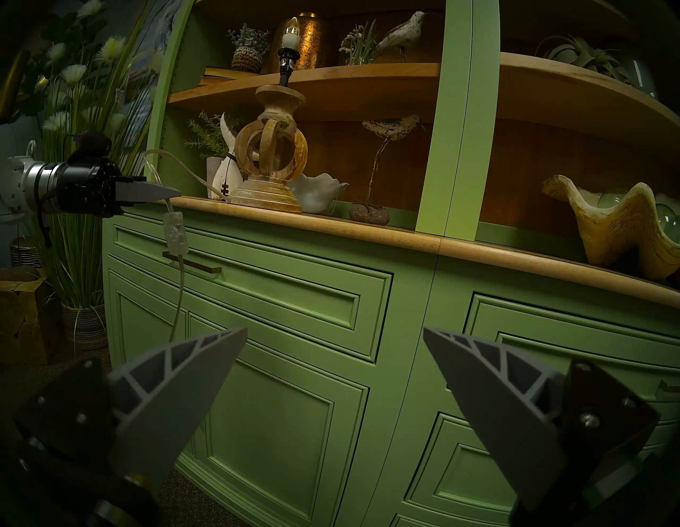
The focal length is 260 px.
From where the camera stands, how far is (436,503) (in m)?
0.351

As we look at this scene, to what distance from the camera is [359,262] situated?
1.200 ft

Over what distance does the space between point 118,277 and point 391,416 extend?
777mm

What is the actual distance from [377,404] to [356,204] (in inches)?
17.27

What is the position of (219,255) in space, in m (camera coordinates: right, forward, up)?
(-0.218, 0.476, 0.011)

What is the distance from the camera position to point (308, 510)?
472 millimetres

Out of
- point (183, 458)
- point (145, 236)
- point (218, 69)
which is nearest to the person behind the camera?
point (145, 236)

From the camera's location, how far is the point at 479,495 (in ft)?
1.064

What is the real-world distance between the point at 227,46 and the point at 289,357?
42.79 inches

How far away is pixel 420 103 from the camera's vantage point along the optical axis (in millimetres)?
554

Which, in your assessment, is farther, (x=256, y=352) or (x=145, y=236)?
(x=145, y=236)

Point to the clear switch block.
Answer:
(175,236)

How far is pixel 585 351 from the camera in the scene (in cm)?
25.7

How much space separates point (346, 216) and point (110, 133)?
1072 mm

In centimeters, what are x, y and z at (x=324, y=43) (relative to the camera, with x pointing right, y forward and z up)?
(-3.1, 64.6, 60.9)

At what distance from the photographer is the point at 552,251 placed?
59.9cm

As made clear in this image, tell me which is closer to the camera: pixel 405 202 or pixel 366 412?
pixel 366 412

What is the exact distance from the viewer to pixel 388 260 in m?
0.348
